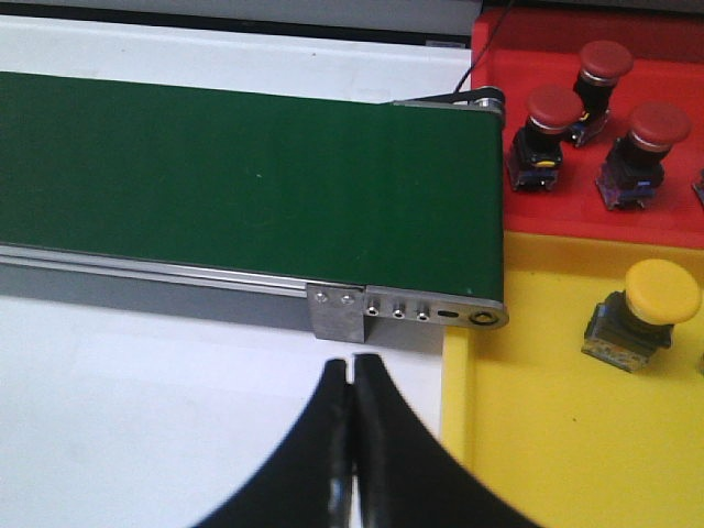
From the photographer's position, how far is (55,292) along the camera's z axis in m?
0.390

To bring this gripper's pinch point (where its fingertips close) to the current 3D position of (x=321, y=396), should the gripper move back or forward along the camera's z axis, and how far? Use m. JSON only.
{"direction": "back", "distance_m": 0.022}

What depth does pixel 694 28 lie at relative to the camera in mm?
479

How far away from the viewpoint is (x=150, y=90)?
39.8 cm

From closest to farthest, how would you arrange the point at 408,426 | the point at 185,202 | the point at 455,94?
1. the point at 408,426
2. the point at 185,202
3. the point at 455,94

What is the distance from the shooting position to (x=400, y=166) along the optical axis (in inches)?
13.92

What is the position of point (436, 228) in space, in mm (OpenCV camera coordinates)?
(53, -14, 326)

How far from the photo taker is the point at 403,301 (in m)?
0.304

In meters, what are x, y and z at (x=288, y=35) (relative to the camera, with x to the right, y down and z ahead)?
(-0.060, -0.217, 0.548)

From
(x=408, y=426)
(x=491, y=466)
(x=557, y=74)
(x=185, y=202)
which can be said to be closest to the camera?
(x=408, y=426)

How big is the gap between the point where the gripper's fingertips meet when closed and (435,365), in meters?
0.245

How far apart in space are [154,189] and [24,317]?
13.6 centimetres

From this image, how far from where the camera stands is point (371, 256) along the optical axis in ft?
1.035

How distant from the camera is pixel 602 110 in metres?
0.426

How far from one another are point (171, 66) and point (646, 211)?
1.431ft

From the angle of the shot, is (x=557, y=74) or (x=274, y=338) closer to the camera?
(x=274, y=338)

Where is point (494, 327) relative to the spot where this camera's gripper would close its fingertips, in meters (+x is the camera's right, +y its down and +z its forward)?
(0.080, 0.012, 0.194)

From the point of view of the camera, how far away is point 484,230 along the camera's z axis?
0.324m

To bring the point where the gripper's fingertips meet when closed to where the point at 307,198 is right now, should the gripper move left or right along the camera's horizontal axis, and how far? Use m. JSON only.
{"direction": "left", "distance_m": 0.029}

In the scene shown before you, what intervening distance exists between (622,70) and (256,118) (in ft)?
0.861

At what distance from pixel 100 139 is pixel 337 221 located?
17.8 centimetres

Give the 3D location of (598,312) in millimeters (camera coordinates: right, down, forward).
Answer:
(154, 38, 336)

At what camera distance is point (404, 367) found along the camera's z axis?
1.155 feet

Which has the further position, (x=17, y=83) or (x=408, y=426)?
(x=17, y=83)

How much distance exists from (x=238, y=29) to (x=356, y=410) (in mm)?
540

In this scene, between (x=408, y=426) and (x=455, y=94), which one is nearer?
(x=408, y=426)

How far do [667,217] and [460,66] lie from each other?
225 millimetres
